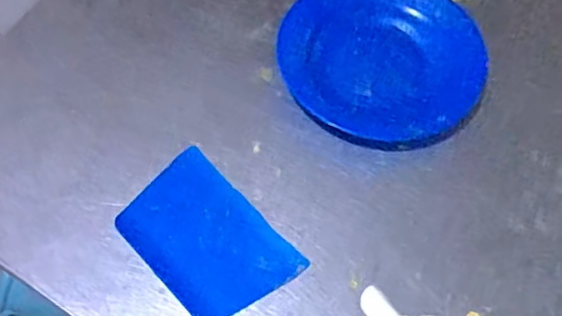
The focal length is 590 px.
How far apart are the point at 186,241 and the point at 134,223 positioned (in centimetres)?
4.2

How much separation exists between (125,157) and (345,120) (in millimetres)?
180

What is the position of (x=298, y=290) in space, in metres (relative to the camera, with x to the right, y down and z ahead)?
(0.012, 0.097, 0.428)

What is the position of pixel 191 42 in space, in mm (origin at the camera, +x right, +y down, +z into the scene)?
(-81, -100, 536)

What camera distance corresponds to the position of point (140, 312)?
401 mm

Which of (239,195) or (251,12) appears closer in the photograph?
(239,195)

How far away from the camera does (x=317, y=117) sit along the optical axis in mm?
495

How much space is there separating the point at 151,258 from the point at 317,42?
0.742 feet

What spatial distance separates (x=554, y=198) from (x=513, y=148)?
1.93 inches

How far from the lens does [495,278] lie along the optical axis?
1.465ft

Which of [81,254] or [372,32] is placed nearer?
[81,254]

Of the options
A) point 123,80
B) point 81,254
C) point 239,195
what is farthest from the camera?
point 123,80

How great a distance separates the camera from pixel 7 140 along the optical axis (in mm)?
455

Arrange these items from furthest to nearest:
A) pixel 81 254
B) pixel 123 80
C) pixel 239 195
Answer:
pixel 123 80
pixel 239 195
pixel 81 254

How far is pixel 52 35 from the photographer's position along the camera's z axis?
0.521 meters

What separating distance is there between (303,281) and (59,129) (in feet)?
0.750

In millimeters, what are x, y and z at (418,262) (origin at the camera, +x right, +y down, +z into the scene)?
(100, 79, 449)

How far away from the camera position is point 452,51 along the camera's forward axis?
525mm

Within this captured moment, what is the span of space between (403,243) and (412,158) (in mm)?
72

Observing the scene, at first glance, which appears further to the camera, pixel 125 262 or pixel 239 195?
pixel 239 195

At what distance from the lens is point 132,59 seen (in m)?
0.525

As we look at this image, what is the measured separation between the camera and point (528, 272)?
1.475 ft

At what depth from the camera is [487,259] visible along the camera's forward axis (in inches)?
17.86
